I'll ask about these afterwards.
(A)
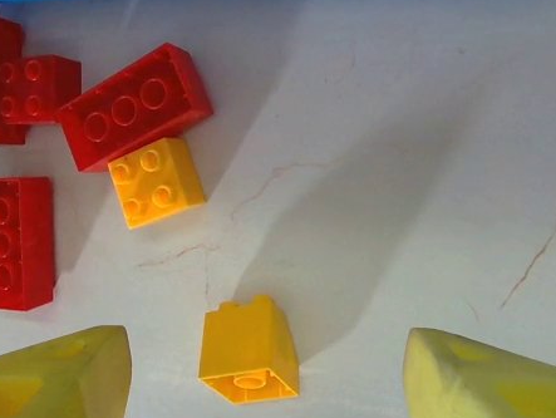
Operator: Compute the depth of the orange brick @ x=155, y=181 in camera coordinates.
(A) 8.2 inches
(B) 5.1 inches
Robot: A
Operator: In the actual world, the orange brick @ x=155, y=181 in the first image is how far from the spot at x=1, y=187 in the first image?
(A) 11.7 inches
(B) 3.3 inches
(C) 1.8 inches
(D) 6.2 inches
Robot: B
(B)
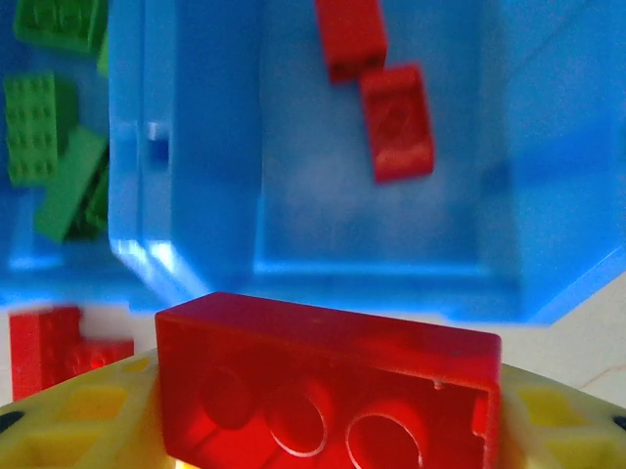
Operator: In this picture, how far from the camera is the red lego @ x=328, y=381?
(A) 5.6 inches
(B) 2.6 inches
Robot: B
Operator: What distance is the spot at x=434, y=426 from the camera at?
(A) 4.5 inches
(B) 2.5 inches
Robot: B
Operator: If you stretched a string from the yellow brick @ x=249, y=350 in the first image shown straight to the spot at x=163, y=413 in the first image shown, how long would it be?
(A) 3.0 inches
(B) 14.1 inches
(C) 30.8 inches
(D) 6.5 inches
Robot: A
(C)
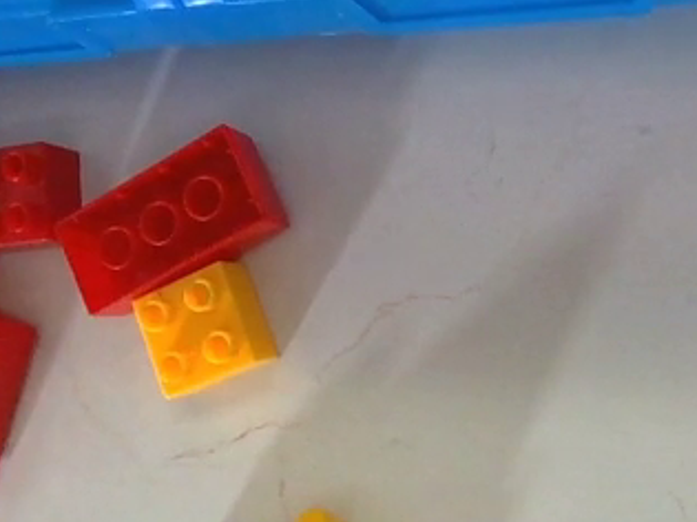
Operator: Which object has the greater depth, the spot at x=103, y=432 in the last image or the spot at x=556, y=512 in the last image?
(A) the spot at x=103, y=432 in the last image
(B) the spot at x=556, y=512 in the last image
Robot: A
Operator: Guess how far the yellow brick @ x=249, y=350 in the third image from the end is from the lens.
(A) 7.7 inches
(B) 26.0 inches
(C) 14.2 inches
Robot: A
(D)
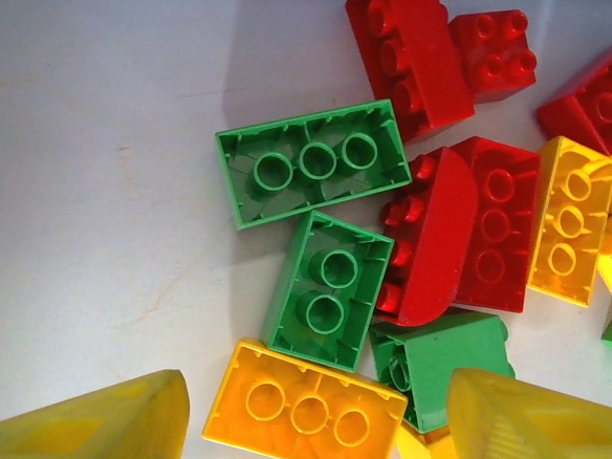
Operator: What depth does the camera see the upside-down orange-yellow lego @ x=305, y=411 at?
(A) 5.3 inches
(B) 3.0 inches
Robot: A
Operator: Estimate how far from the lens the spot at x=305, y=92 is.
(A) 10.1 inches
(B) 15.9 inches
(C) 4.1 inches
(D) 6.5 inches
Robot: D
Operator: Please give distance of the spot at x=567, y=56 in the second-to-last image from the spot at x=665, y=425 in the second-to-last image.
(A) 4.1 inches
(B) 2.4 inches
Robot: A
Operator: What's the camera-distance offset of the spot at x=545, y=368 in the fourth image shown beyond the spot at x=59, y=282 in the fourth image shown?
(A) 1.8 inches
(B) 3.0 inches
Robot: A
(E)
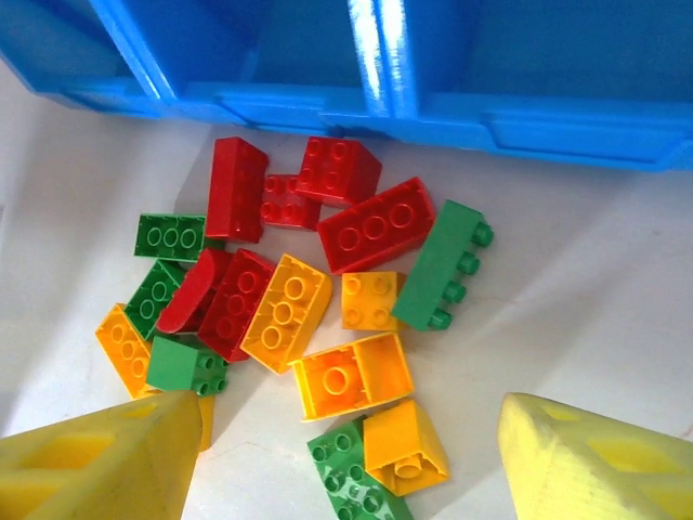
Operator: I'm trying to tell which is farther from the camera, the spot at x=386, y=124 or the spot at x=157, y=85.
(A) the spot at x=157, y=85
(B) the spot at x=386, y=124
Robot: A
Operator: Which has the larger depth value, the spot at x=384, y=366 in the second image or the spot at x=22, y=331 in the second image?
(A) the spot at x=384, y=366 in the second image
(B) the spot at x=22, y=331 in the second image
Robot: B
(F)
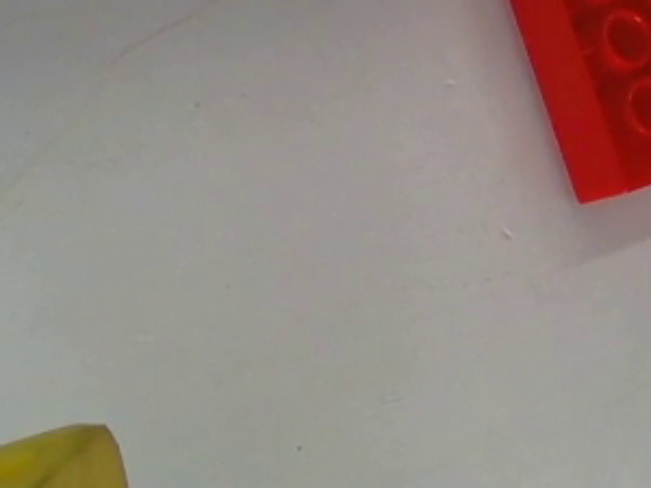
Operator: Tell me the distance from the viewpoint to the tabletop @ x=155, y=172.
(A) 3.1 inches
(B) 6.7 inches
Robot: B
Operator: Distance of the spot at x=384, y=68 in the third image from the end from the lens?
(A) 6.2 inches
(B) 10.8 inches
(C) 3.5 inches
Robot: A
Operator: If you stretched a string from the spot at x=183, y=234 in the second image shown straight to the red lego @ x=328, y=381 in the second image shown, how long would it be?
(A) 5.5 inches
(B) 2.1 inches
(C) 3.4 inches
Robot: C
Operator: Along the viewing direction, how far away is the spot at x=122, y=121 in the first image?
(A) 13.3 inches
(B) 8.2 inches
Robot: B
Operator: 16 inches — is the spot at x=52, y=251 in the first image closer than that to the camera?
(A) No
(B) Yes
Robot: B
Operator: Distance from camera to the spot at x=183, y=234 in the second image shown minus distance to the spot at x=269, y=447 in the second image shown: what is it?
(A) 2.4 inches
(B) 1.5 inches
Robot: A
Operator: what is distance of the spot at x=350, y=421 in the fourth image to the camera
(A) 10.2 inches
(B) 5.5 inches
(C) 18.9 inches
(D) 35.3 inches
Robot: B
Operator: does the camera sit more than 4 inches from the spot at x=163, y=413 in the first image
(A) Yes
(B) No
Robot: A
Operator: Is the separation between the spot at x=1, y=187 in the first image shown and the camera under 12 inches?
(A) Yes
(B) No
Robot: A
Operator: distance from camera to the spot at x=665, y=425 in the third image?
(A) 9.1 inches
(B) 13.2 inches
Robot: A
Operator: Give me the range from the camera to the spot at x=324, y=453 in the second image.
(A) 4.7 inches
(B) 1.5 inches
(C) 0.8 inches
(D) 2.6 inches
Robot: D
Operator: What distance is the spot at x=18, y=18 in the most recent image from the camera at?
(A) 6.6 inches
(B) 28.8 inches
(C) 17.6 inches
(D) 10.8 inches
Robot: A
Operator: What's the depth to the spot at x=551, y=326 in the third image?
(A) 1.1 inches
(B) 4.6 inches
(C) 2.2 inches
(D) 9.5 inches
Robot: D
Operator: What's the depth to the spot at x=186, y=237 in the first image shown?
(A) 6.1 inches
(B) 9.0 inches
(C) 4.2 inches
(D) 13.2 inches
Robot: B
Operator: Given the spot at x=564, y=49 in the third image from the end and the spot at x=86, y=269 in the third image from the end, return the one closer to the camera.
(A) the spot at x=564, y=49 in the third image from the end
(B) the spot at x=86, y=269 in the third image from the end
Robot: B
